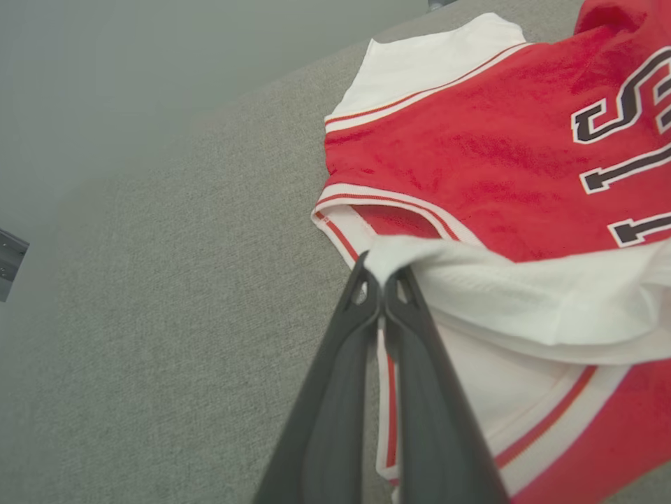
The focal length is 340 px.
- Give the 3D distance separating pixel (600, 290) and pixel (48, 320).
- ~352 millimetres
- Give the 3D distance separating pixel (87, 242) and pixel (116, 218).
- ~31 millimetres
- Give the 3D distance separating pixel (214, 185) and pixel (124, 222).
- ~90 millimetres
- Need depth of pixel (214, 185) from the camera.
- ~277 millimetres
